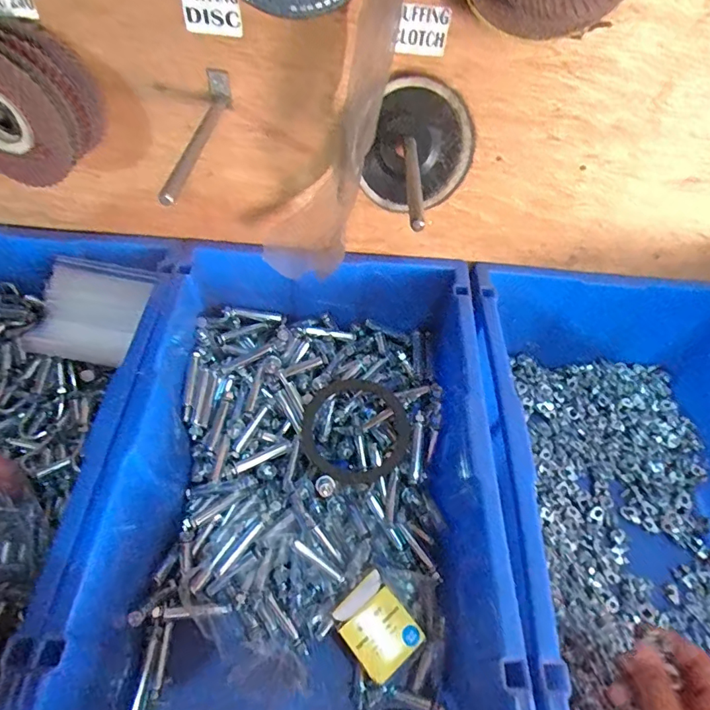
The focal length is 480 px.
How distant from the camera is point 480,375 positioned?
41.6 cm

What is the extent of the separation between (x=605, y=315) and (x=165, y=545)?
520 mm

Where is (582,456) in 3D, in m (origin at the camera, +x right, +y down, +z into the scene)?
(0.259, 0.116, 0.542)

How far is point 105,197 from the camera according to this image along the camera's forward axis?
1.512 ft

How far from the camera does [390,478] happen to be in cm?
47.1

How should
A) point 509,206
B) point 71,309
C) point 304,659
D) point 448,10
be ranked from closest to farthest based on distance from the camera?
point 448,10 < point 304,659 < point 509,206 < point 71,309

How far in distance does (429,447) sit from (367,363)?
0.12 m

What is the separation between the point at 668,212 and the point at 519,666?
0.41 metres

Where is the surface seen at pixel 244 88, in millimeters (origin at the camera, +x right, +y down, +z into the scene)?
(-85, -204, 365)

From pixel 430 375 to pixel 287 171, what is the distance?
251mm

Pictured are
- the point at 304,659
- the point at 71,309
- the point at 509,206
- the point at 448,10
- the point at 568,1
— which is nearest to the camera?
the point at 568,1

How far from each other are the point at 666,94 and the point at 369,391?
354 millimetres

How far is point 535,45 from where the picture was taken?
0.34 meters

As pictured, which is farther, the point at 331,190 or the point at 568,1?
the point at 331,190

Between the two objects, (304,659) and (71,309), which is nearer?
(304,659)

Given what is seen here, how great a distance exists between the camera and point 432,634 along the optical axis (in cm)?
42.2

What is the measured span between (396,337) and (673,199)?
29.8 cm

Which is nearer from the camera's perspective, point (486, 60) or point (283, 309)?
point (486, 60)

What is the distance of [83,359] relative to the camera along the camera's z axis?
48.8 cm

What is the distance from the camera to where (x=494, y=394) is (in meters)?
0.41

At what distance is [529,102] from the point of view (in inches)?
14.59

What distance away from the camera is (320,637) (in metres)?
0.42

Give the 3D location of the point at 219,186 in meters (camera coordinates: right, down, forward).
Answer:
(-0.125, -0.156, 0.439)
